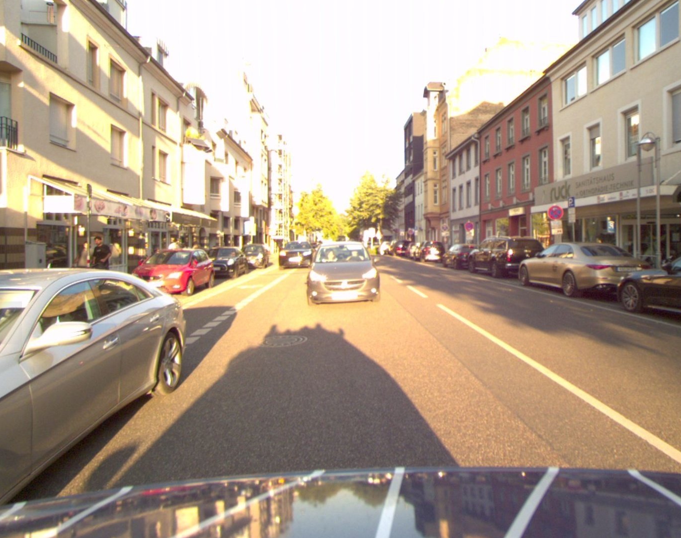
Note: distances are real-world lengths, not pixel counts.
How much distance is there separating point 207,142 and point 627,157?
27.4 meters

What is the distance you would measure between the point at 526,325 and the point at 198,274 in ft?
35.3

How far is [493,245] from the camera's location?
1898 centimetres

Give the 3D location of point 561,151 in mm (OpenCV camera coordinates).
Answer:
(10806, -5641, 20454)

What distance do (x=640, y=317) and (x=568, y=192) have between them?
34.1 ft

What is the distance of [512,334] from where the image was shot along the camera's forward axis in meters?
7.45

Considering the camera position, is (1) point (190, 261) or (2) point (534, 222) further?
(2) point (534, 222)

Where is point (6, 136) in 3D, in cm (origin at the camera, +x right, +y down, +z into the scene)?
(-948, -388, 1440)

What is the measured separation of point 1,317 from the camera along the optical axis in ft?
11.1

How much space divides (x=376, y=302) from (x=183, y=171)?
21.9 m

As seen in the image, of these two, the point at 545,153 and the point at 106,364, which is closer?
the point at 106,364

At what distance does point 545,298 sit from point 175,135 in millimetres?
22866

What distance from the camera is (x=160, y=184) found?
25008 mm

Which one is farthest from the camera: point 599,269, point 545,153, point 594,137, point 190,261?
point 545,153

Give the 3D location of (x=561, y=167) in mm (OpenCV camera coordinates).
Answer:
(10805, -4886, 20520)

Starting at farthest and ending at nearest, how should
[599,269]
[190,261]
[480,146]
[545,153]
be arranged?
[480,146] → [545,153] → [190,261] → [599,269]

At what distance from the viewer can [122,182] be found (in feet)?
68.6

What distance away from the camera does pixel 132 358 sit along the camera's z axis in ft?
13.9

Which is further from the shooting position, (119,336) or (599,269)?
(599,269)

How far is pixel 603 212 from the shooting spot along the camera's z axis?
16.3 meters

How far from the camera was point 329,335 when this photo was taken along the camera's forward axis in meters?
8.04

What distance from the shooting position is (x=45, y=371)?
3080 millimetres

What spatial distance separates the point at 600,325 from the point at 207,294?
12142 mm
